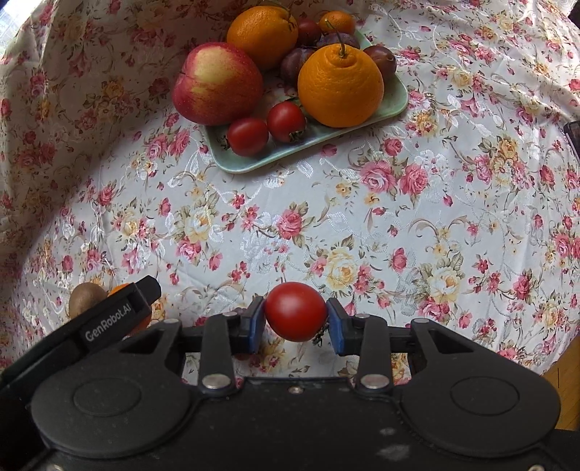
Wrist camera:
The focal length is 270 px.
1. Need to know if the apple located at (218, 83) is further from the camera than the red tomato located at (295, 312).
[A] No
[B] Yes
[B] Yes
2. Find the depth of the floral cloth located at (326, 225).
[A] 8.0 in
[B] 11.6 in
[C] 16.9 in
[A] 8.0 in
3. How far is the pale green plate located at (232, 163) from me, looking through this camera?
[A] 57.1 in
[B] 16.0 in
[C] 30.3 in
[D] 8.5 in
[D] 8.5 in
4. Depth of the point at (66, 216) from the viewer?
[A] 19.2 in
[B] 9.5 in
[B] 9.5 in
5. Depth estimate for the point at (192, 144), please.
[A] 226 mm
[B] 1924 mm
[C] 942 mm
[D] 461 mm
[A] 226 mm
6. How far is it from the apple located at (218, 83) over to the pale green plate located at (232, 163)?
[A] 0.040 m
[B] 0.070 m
[B] 0.070 m
